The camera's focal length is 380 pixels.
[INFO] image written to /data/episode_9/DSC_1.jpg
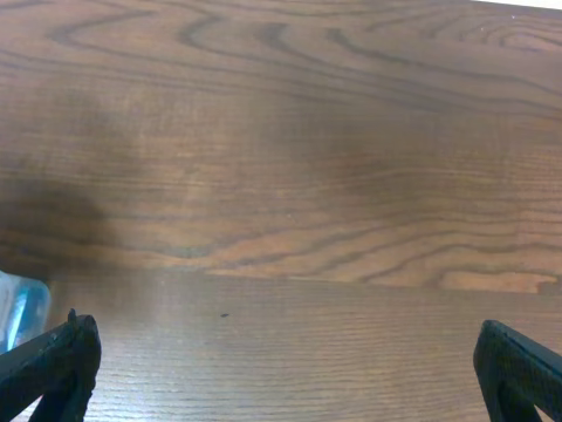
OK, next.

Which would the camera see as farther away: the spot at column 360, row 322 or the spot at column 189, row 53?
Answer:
spot at column 189, row 53
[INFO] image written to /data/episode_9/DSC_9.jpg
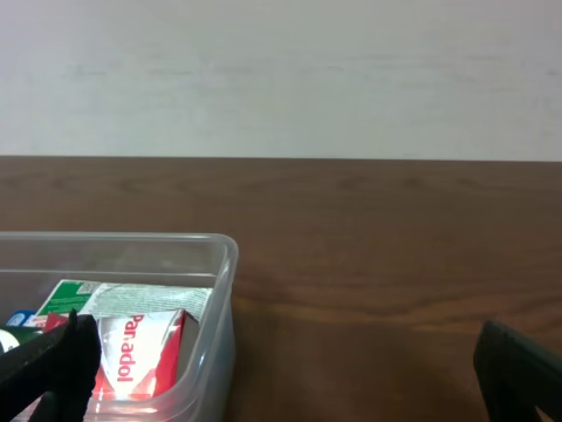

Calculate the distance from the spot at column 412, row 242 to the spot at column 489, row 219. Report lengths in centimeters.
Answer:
10.9
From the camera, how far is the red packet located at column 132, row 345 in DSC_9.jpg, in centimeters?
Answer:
20.3
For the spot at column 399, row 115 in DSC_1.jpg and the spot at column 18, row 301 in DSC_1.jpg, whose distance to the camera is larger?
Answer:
spot at column 399, row 115 in DSC_1.jpg
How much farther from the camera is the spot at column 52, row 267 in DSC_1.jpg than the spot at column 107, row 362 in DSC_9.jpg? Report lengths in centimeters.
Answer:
15.2
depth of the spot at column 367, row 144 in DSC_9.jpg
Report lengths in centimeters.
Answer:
58.4
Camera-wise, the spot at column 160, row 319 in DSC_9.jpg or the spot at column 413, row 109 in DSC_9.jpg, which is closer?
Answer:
spot at column 160, row 319 in DSC_9.jpg
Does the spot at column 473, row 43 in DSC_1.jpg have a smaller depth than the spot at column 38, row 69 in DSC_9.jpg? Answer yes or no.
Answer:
yes
